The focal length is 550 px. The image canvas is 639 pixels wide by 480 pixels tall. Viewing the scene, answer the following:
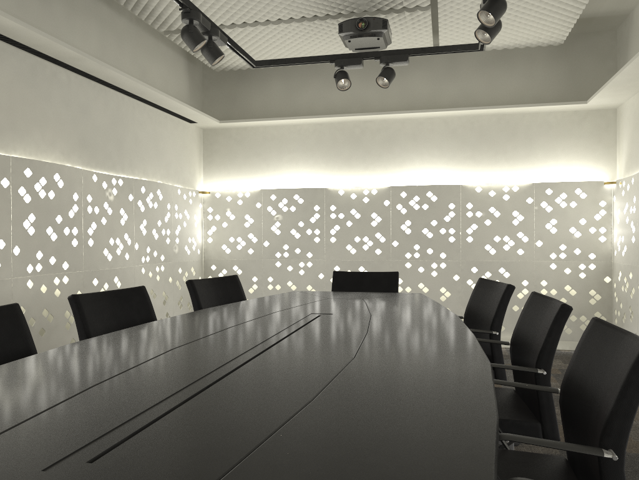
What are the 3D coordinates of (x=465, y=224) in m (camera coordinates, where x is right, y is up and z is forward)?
(1.25, 0.13, 4.73)

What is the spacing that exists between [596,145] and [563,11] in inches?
52.5

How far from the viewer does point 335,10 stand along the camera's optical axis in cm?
373

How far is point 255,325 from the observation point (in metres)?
2.00

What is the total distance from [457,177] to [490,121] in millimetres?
549

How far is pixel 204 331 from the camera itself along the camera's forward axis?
6.14 feet

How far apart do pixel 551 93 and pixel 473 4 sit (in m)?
1.46

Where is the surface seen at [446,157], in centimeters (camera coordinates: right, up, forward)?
(112, 73, 490)

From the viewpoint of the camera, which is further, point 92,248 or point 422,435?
point 92,248

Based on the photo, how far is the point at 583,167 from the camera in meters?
4.65

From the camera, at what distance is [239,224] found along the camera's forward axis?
5191 mm

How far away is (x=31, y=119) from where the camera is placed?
318 cm

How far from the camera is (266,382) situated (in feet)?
3.99

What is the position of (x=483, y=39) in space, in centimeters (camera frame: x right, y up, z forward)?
(78, 95, 262)

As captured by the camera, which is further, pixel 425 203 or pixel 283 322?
pixel 425 203

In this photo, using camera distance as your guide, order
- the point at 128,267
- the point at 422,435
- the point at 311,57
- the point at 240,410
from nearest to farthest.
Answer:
the point at 422,435 → the point at 240,410 → the point at 311,57 → the point at 128,267

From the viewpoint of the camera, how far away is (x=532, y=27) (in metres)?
4.05

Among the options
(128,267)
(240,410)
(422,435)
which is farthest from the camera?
(128,267)

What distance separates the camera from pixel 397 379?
124 centimetres

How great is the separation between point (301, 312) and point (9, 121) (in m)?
2.00

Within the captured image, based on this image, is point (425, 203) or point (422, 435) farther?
point (425, 203)

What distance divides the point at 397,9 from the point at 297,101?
168 centimetres

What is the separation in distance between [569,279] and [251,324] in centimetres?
344
